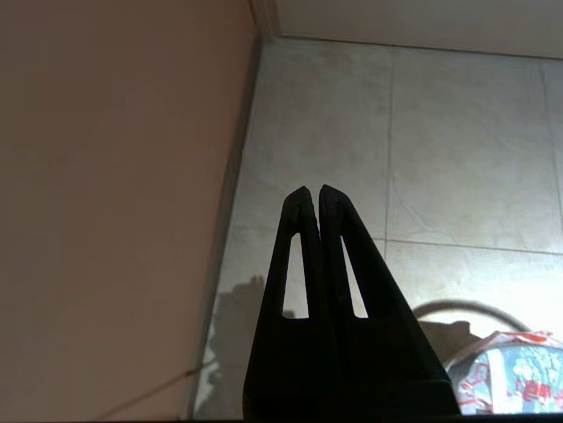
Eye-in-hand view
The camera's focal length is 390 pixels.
The point at <352, 76> appears at a camera distance of 884 mm.
The photo places the point at <463, 138> at a depth of 790 mm.
Relative to the camera, the point at <518, 213> sits at a depth of 712 mm.
The range from the camera to the point at <414, 117> is 826 mm.
